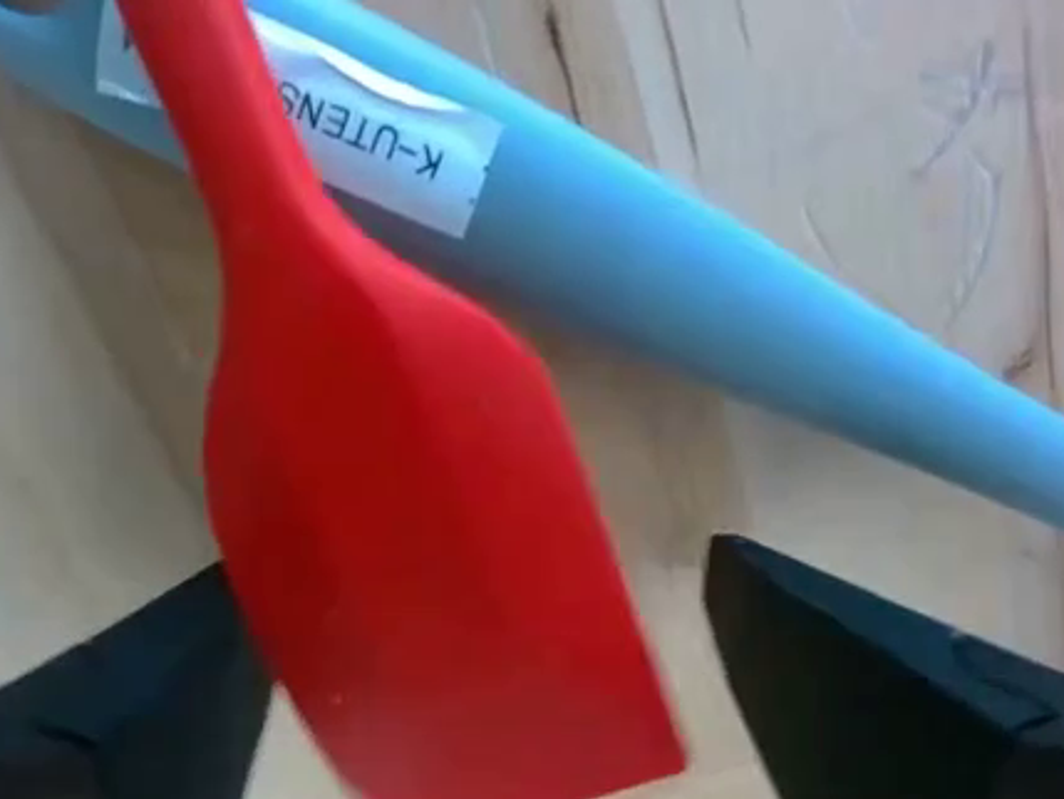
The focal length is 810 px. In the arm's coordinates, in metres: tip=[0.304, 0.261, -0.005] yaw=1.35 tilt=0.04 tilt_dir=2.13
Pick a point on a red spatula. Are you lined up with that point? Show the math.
Red spatula: pixel (422, 569)
Spot straight below the gripper: (518, 581)
Gap right in the picture ≈ -0.013 m
Gap up in the picture ≈ 0.019 m
Picture right, in the arm's axes = (cos(yaw), sin(yaw)) = (cos(1.35), sin(1.35)) = (0.219, 0.976)
Picture up, in the arm's axes = (-sin(yaw), cos(yaw)) = (-0.976, 0.219)
Move = gap right × picture right + gap up × picture up = -0.013 × (0.219, 0.976) + 0.019 × (-0.976, 0.219) = (-0.021, -0.009) m
Goal = tip + move = (0.304, 0.261) + (-0.021, -0.009) = (0.283, 0.252) m
Distance to move = √((-0.021)² + (-0.009)²) = 0.023 m
Lined up (within 0.02 m)? 0.023 ≥ 0.02, so no
